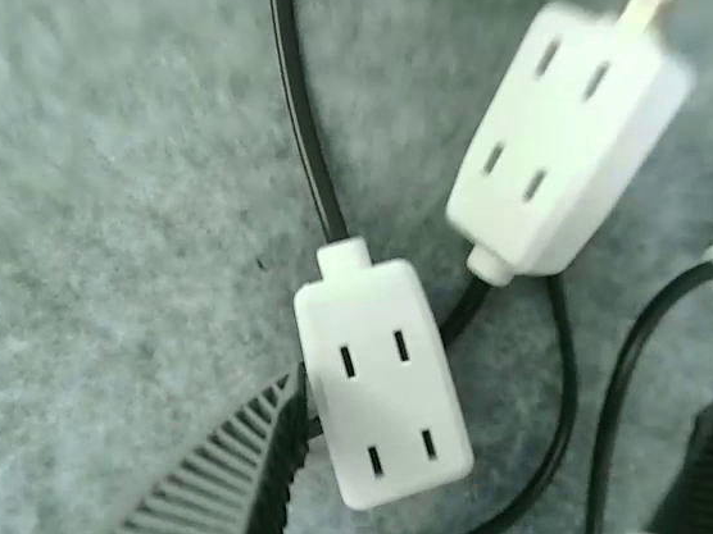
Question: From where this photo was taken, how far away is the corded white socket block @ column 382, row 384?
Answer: 11.5 centimetres

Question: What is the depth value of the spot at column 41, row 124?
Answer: 12.9 centimetres

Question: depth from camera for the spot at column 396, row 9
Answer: 12.7 centimetres

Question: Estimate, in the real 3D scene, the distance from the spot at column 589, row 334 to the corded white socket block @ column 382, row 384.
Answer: 5.4 centimetres

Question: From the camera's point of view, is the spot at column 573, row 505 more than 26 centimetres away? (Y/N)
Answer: N

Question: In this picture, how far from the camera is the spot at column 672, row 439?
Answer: 14.0 centimetres

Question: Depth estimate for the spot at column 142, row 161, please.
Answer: 12.9 centimetres

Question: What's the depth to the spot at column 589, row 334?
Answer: 13.6 centimetres

